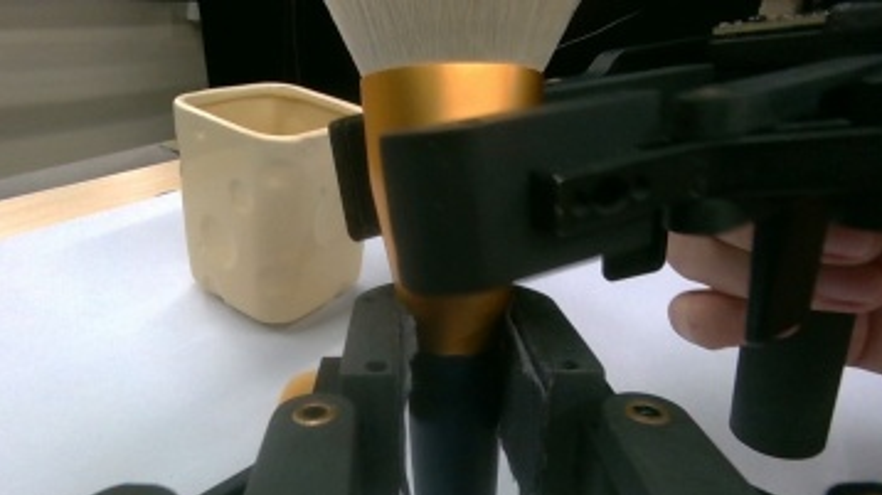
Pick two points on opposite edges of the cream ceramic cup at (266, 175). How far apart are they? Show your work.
Actual size ≈ 13.6 cm
Opposite edges: (265, 84), (269, 321)
Size in the image = sqrt((269 - 265)^2 + (321 - 84)^2) = 237 px
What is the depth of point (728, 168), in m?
0.078
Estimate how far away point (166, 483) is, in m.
0.209
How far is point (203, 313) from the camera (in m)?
0.299
